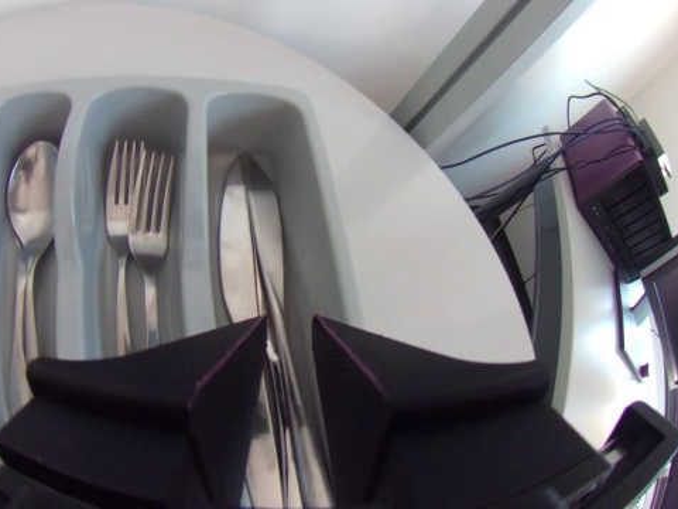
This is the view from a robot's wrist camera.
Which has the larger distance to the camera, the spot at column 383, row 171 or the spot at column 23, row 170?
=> That's the spot at column 383, row 171.
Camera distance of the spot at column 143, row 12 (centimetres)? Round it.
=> It's 22 centimetres away.
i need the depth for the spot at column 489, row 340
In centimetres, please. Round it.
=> Roughly 26 centimetres from the viewpoint.
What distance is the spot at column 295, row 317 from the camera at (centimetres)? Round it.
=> Estimated at 17 centimetres.
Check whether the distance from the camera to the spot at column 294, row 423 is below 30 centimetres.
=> Yes.
